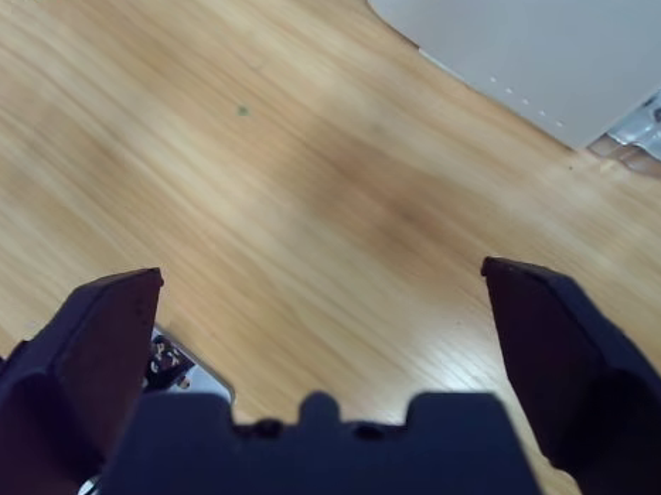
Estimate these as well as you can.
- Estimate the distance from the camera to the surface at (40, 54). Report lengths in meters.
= 0.352
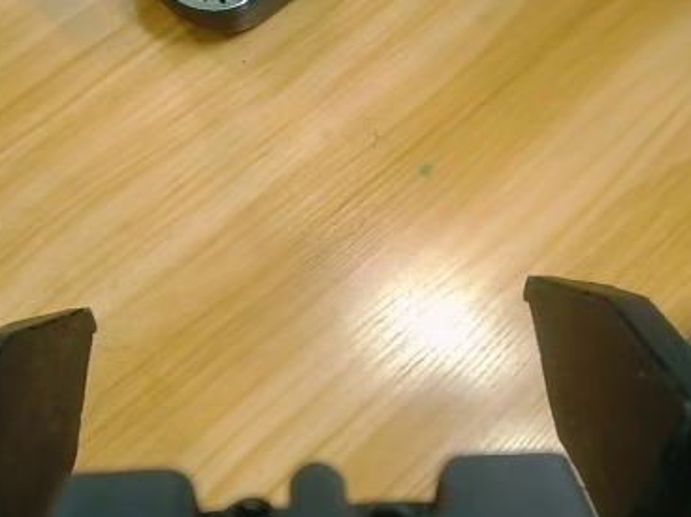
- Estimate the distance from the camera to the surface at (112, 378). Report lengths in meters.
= 0.249
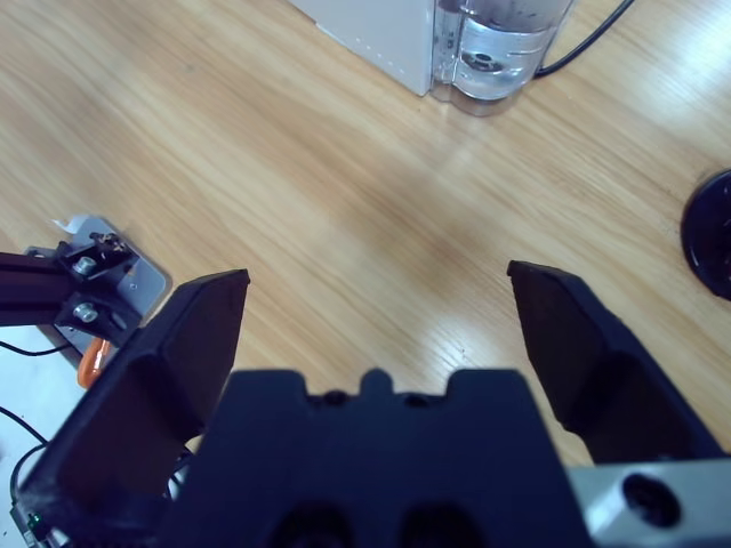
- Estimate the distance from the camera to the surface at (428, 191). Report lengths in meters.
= 0.294
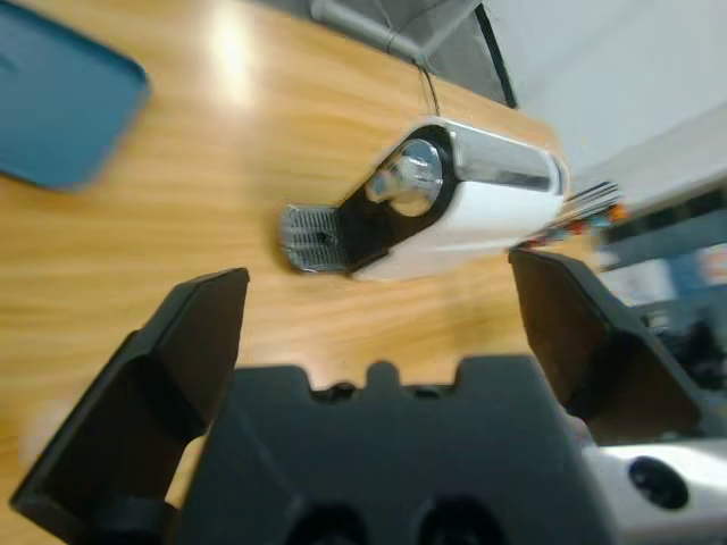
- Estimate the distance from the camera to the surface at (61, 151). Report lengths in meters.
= 0.290
